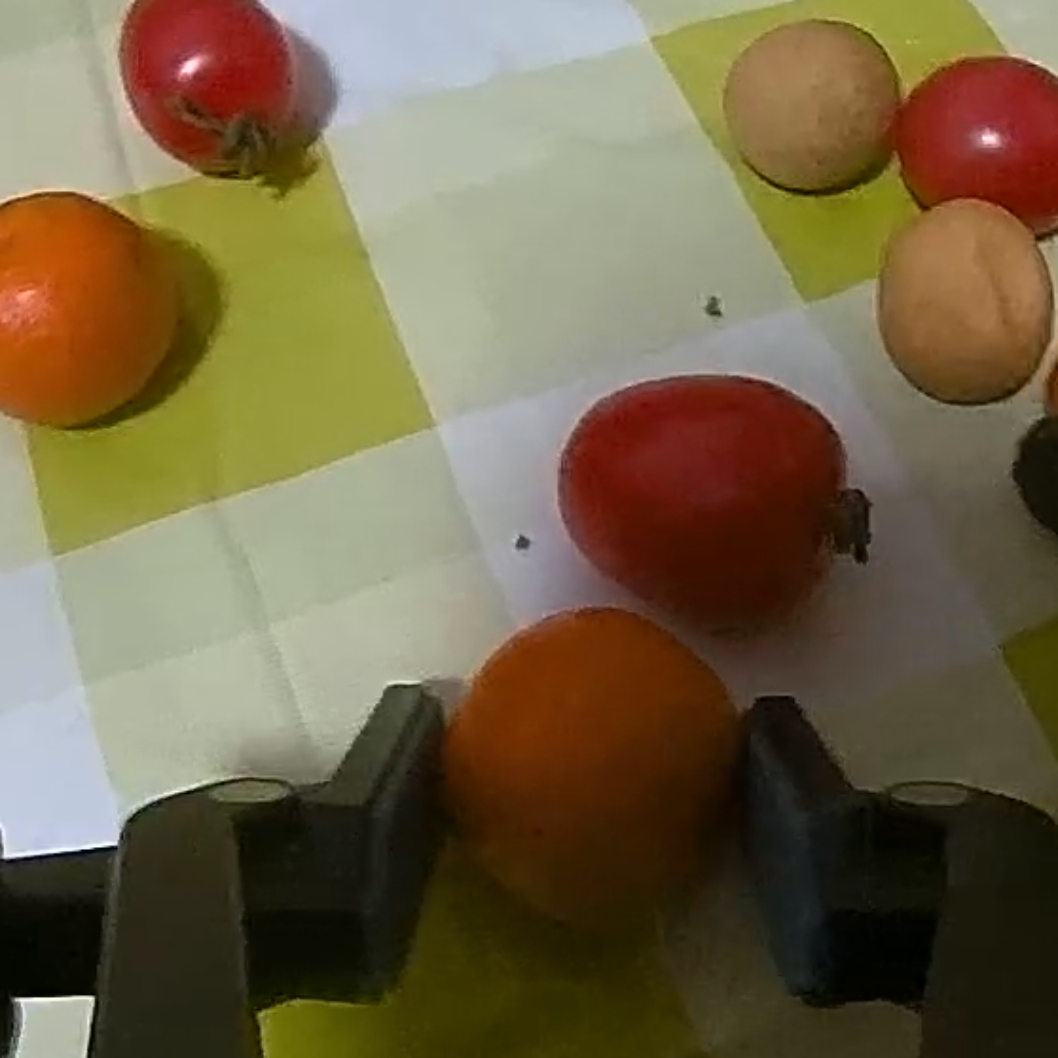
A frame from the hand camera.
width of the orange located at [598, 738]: 0.029 m.
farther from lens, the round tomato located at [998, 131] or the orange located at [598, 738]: The round tomato.
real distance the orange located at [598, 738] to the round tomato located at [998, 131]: 0.108 m.
